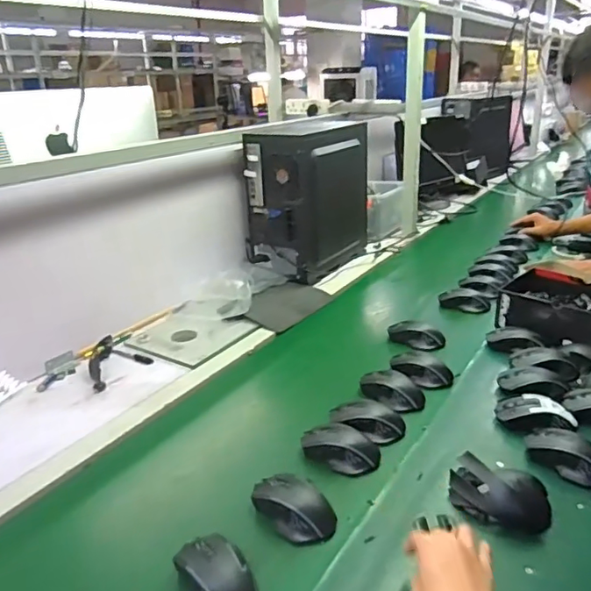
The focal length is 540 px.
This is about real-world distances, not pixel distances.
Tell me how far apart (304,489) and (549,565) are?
0.964 feet

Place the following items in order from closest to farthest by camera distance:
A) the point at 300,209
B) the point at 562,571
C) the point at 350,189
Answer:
the point at 562,571, the point at 300,209, the point at 350,189

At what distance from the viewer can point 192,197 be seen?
1.36m

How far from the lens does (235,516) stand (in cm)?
71.9

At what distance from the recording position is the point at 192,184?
1348mm

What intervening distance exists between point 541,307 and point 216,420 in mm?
684

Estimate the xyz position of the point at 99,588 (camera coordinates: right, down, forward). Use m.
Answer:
(-0.232, 0.345, 0.663)

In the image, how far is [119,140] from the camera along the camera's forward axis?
127.2 centimetres

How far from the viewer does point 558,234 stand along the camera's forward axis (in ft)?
5.37

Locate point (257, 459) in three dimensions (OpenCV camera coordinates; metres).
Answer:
(-0.055, 0.236, 0.795)

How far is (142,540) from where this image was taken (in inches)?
27.40

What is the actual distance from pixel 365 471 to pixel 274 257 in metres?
0.74

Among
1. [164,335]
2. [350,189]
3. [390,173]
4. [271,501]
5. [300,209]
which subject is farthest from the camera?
[390,173]

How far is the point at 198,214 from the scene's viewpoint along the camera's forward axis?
1379mm

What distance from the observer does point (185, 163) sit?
1.32 meters

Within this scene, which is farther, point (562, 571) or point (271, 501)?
point (271, 501)

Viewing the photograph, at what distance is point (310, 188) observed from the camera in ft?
4.35

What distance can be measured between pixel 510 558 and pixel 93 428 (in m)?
0.63

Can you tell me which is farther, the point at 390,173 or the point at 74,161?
the point at 390,173

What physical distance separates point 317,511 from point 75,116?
0.98 metres

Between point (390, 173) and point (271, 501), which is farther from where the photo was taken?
point (390, 173)

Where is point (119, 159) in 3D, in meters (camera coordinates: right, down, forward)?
(-0.411, -0.320, 1.244)

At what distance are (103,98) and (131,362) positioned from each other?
2.056ft
